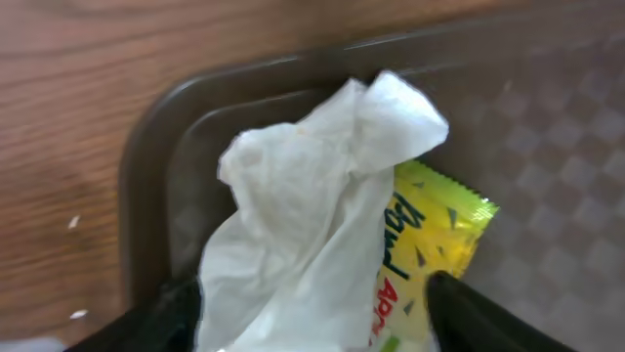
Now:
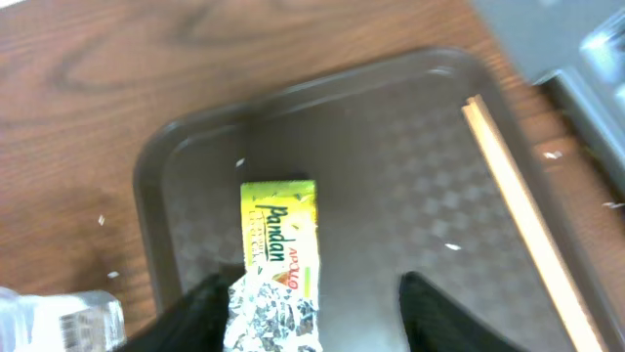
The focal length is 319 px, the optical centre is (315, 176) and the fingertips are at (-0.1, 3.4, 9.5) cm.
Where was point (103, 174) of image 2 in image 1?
[85, 151]
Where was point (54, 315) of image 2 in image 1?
out of view
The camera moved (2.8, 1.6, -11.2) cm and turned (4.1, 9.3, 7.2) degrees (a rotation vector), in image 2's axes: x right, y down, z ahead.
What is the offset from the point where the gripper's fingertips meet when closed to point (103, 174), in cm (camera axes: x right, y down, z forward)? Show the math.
In image 1: (85, 151)
Lens distortion: small
Without the rotation = (85, 151) rotated by (-4.1, -9.3, -7.2) degrees = (-5, 209)
Disparity in x = -5 - 103 = -108 px
Pixels from centre = -5 - 315 = -320 px
Depth = (focal length · move right - pixels from centre · move ahead) / disparity = (319 · 2.8 - (-320) · (-11.2)) / (-108) = (893.2 - 3584) / (-108) = -2690.8 / (-108) = 24.9 cm
Right of the camera ≈ -16.8 cm
Down from the camera ≈ -0.2 cm
Offset = (right, down, depth) - fingertips = (-16.8, -0.2, 24.9) - (-0.1, 3.4, 9.5) = (-16.7, -3.6, 15.4) cm
Between the fingers? no
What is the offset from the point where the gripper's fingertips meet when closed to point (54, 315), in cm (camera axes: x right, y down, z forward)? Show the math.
In image 1: out of view, so can't triangulate
Depth by eye ≈ 16.5 cm
Right of the camera ≈ -13.7 cm
Down from the camera ≈ 7.3 cm
Offset = (right, down, depth) - fingertips = (-13.7, 7.3, 16.5) - (-0.1, 3.4, 9.5) = (-13.6, 3.9, 7.0) cm
Between the fingers? no
